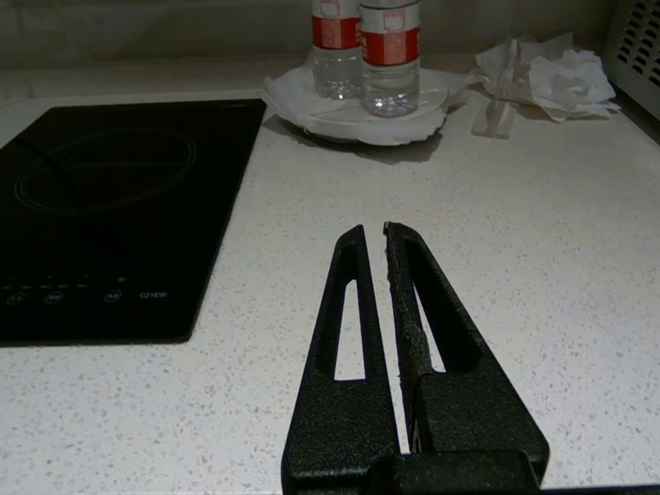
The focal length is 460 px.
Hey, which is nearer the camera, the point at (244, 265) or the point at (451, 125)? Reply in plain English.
Should be the point at (244, 265).
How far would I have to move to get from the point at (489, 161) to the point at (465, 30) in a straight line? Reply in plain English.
26.4 cm
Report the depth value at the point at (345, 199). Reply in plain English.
44.9 cm.
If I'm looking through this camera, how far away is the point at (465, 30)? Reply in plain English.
It's roughly 64.5 cm from the lens.
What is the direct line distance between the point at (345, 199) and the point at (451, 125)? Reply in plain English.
It comes to 20.0 cm.
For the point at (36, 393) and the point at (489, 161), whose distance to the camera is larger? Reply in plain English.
The point at (489, 161) is deeper.
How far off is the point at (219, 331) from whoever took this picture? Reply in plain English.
Somewhere near 33.0 cm.
